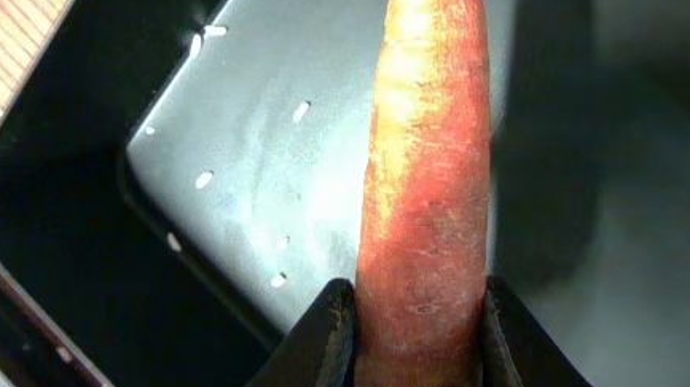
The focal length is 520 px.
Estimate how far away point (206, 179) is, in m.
0.17
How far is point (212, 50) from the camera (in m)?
0.16
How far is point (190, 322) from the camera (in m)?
0.16
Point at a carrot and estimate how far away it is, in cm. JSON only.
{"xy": [421, 276], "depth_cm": 7.5}
